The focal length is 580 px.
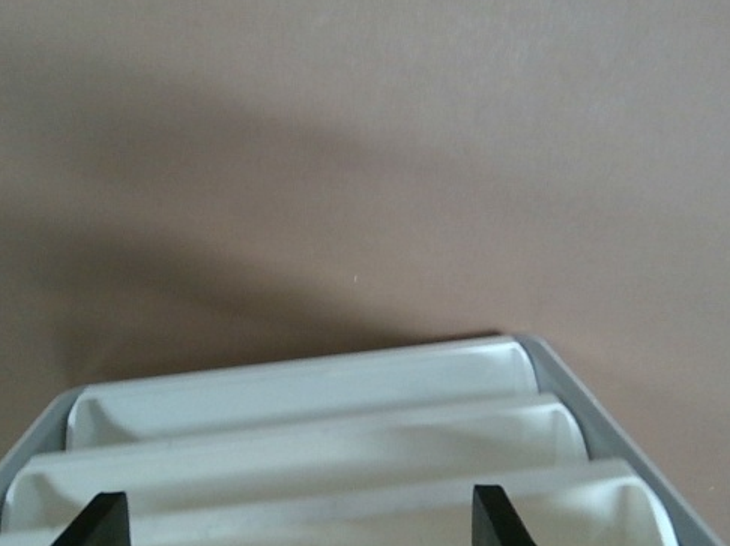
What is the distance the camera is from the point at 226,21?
28.0 cm

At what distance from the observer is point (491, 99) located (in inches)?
11.95

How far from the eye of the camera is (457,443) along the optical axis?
26.2 centimetres

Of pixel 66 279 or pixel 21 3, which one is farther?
pixel 66 279

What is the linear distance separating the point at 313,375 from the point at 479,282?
0.108 m

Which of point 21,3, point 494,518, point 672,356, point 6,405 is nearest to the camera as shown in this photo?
point 494,518

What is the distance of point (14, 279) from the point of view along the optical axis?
12.29 inches

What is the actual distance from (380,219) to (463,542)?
6.81 inches

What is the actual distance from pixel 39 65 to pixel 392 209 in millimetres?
191

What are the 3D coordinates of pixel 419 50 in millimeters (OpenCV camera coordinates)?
(27, -111, 293)

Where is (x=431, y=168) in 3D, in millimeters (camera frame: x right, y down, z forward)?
(35, -55, 312)

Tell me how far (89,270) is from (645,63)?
31.5 centimetres

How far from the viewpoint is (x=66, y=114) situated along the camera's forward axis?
0.287 metres

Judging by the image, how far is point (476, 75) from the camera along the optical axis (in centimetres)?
29.9

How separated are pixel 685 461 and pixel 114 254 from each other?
383mm

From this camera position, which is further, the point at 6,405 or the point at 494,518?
the point at 6,405

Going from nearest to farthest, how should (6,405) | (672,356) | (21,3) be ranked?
1. (21,3)
2. (6,405)
3. (672,356)

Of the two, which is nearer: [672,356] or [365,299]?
[365,299]

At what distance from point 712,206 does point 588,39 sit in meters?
0.120

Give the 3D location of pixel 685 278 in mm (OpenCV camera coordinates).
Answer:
(187, 3, 346)

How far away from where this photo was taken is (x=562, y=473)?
0.670ft

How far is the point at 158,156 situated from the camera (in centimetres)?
29.8

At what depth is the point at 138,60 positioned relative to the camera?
0.925 feet
